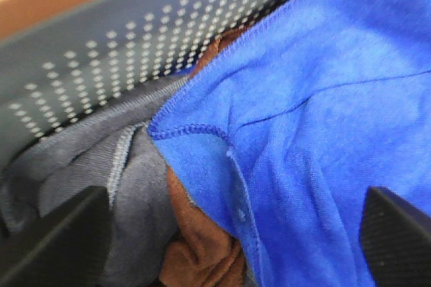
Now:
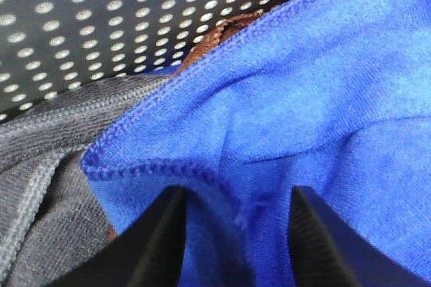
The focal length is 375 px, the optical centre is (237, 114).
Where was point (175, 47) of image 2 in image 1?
[189, 55]
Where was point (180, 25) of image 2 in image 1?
[194, 41]
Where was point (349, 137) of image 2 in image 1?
[307, 101]
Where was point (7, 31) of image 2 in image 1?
[111, 57]
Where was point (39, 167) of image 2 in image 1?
[121, 136]
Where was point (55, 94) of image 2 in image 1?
[119, 93]
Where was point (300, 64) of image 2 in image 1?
[272, 59]
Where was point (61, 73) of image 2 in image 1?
[125, 79]
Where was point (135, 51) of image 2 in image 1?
[167, 61]
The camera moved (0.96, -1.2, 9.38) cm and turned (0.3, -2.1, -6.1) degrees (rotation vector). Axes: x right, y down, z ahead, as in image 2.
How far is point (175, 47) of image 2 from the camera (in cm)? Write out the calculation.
Match in image 1: (189, 55)
Lens distortion: small
Corrected for the turn = (189, 55) rotated by (-0.3, 2.1, 6.1) degrees = (209, 53)
Shift in x = 209 − 175 = 34 px
Pixels from centre = 209 − 237 = -28 px
Depth = (focal length × move right − pixels from centre × move ahead) ÷ shift = (375 × 0.96 − (-28) × 9.38) ÷ 34 = (360 − (-262.64)) ÷ 34 = 622.64 ÷ 34 = 18.3 cm
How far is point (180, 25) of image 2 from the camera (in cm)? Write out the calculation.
Match in image 1: (194, 41)
Lens distortion: small
Corrected for the turn = (194, 41) rotated by (-0.3, 2.1, 6.1) degrees = (216, 40)
Shift in x = 216 − 180 = 36 px
Pixels from centre = 216 − 237 = -21 px
Depth = (focal length × move right − pixels from centre × move ahead) ÷ shift = (375 × 0.96 − (-21) × 9.38) ÷ 36 = (360 − (-196.98)) ÷ 36 = 556.98 ÷ 36 = 15.5 cm
